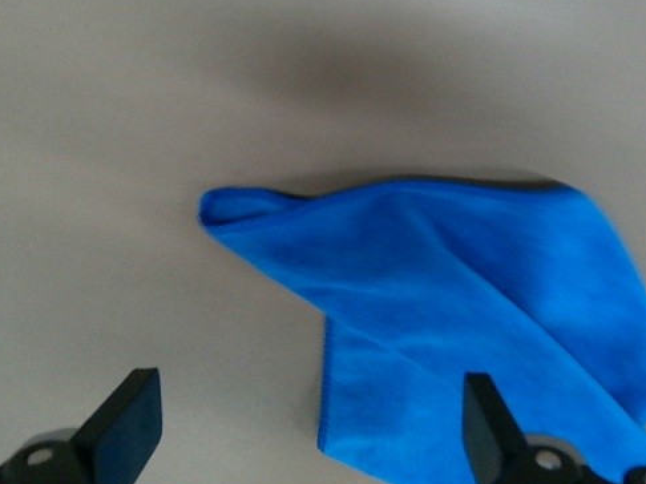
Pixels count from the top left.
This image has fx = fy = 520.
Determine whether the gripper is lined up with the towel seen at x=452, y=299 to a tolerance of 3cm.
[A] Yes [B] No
B
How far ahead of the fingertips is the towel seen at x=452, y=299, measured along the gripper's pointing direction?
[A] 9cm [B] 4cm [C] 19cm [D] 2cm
A
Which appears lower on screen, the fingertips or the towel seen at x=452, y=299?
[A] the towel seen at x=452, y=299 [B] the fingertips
B
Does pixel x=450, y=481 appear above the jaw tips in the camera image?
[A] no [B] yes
A
